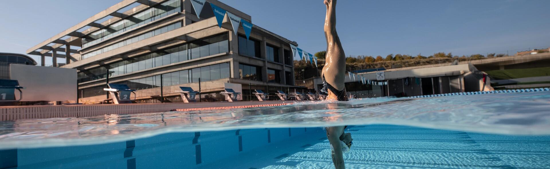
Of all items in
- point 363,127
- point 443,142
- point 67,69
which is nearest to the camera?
point 443,142

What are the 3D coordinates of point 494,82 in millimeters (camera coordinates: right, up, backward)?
(26820, 297, -33250)

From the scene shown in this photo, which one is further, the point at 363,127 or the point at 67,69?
the point at 67,69

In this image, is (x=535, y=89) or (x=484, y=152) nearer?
(x=484, y=152)

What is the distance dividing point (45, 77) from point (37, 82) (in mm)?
340

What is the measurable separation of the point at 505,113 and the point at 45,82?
13.5 meters

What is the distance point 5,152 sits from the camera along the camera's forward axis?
2988mm

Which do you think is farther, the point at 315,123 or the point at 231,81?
the point at 231,81

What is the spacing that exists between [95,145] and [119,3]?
2800 cm

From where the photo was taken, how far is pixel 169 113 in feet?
22.7

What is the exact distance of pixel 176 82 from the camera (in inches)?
860

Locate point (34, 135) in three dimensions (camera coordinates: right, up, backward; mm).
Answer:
(-2530, -538, -2867)

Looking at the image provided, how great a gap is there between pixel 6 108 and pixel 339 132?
7.59 meters

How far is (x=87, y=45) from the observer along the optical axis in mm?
34531

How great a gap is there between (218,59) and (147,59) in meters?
9.41

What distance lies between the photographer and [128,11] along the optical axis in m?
29.6

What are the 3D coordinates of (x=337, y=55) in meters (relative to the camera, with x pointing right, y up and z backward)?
(0.73, 0.33, -3.16)

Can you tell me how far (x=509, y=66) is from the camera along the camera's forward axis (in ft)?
119

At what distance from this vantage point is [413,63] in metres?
39.1

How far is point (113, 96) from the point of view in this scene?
11.5m

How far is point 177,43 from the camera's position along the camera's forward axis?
2392 cm

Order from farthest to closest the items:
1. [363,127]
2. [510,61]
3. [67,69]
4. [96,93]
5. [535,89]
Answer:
[510,61] > [96,93] > [535,89] > [67,69] > [363,127]

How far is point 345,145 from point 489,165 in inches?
138
